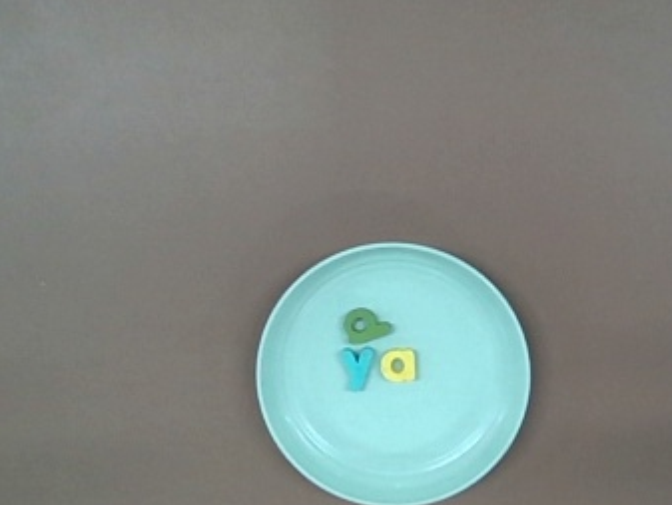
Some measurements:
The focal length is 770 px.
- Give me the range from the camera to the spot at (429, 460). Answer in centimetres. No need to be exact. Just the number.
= 57
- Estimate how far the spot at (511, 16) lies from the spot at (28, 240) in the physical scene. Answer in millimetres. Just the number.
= 391
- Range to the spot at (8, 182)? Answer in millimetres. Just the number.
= 603
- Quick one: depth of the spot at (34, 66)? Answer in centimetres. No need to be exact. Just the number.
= 59
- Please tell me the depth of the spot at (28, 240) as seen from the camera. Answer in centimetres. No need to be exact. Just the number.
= 61
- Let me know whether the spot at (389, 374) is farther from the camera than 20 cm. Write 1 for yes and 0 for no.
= 1
